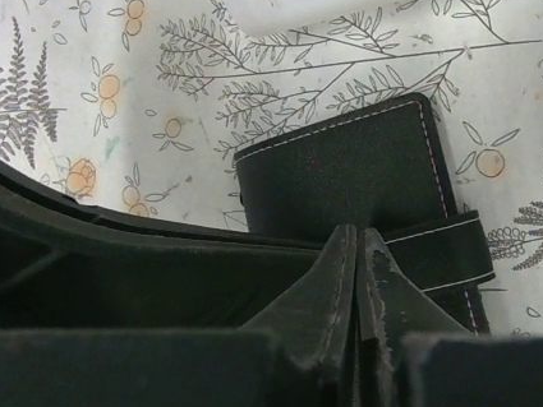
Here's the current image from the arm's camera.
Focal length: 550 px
Would you say point column 539, row 161 lies more than 0.1 m from where the camera is? yes
What is the direct line distance between point column 36, row 213 and point column 19, row 91 in meters? Round it. 0.19 m
What's the depth to point column 295, row 137 in meters? Round it. 0.19 m
